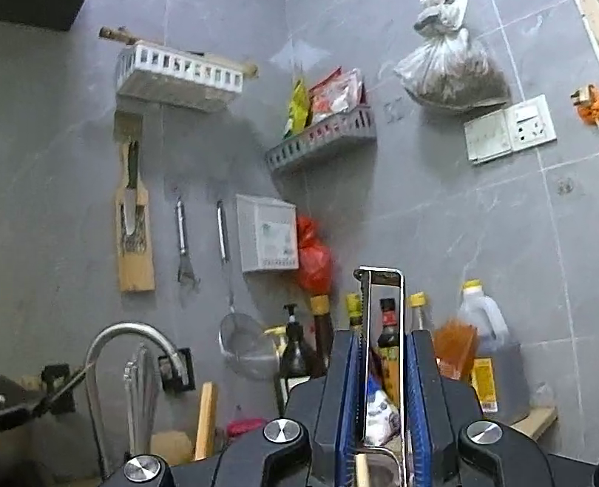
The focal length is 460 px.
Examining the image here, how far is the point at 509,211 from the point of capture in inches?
28.97

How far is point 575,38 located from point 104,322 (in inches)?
38.05

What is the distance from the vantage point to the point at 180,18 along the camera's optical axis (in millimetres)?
966

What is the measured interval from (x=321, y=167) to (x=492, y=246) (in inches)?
18.80

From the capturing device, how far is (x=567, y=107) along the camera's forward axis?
2.133 ft

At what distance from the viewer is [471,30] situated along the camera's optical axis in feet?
2.564

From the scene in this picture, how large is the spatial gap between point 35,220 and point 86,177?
0.130m

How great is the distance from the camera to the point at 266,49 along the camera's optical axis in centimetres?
113.6

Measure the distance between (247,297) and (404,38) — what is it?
652 mm

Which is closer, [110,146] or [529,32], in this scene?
[529,32]

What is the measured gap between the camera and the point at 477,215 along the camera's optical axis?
78.4 centimetres

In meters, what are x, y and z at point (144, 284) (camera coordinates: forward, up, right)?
(0.798, -0.075, -0.285)

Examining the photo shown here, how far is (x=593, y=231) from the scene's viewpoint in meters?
0.624

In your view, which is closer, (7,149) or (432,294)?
(7,149)

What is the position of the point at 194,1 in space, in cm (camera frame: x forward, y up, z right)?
(100.0, 58.9, -28.1)

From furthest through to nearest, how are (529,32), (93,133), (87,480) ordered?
(93,133), (529,32), (87,480)

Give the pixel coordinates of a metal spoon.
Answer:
(403, 385)

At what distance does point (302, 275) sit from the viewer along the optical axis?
0.994 metres
